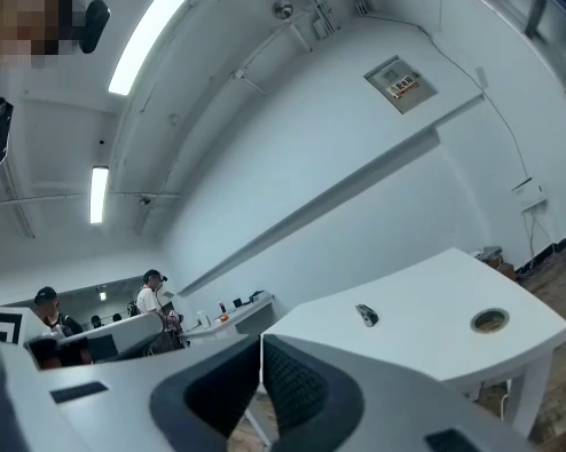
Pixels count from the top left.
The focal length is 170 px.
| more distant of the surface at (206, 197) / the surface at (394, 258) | the surface at (206, 197) |
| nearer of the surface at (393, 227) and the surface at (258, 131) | the surface at (393, 227) |
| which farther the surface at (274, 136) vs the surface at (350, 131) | the surface at (274, 136) |
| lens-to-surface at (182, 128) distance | 7.2 ft |
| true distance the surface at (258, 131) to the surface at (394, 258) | 7.0 ft |
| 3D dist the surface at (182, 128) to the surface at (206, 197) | 3.7 ft |
